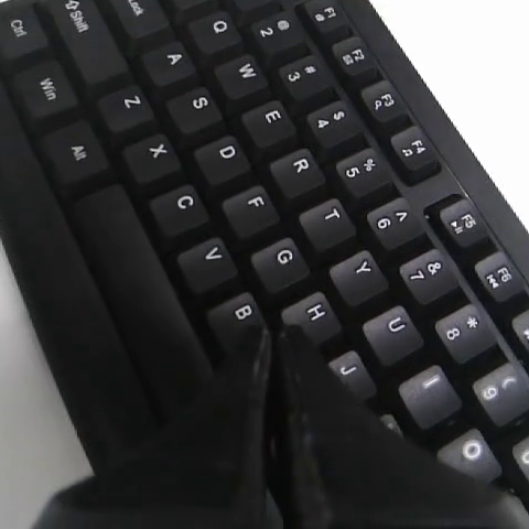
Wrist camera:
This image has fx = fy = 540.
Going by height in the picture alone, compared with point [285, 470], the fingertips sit higher.
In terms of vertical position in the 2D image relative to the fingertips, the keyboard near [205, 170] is further up.
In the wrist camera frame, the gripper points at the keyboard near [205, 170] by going up.
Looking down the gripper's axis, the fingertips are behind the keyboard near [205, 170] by 63 mm.
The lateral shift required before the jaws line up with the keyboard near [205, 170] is 19 mm left.
